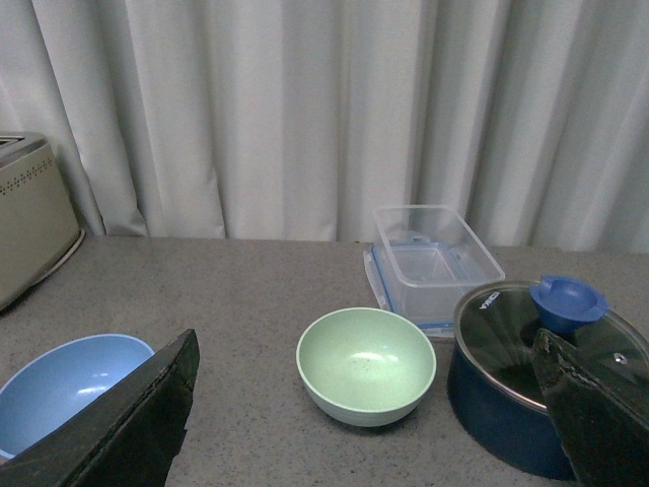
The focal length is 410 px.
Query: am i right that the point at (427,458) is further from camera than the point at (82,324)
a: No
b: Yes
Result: a
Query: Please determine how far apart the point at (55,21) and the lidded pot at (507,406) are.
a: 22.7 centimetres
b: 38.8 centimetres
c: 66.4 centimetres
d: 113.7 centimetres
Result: c
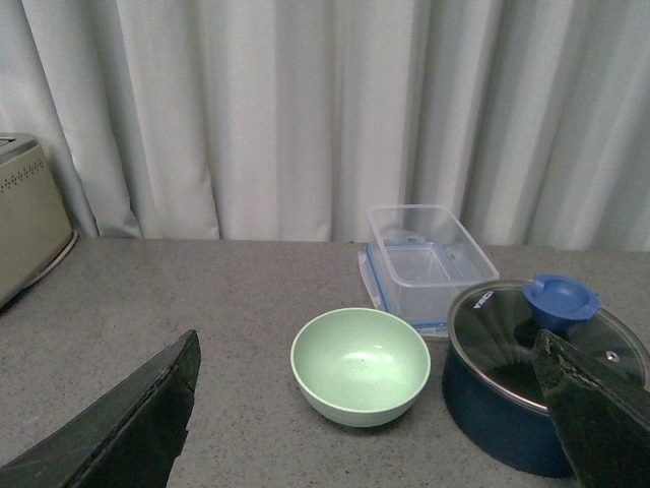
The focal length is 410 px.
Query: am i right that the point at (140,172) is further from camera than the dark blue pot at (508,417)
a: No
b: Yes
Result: b
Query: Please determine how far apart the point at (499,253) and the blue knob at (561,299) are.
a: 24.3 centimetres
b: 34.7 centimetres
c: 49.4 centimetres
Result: b
